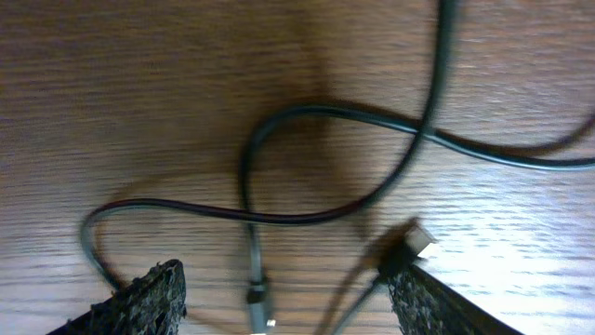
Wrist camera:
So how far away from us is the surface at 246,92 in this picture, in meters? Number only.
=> 0.094
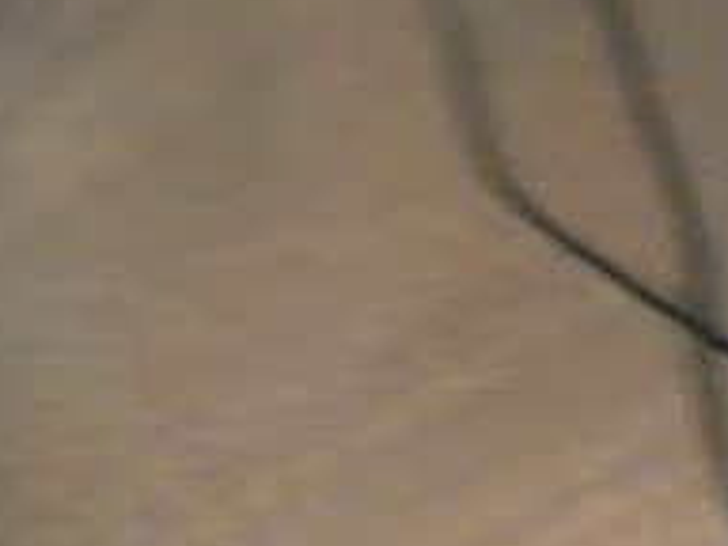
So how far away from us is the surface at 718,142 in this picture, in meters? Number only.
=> 0.369
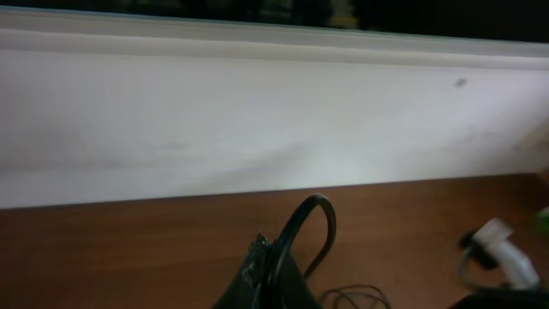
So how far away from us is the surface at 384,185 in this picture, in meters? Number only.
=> 0.771
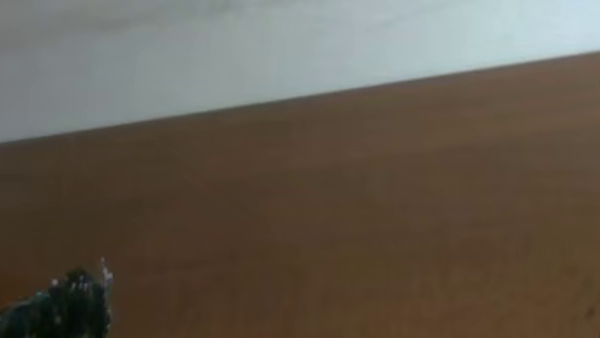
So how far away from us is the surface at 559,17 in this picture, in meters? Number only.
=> 0.557
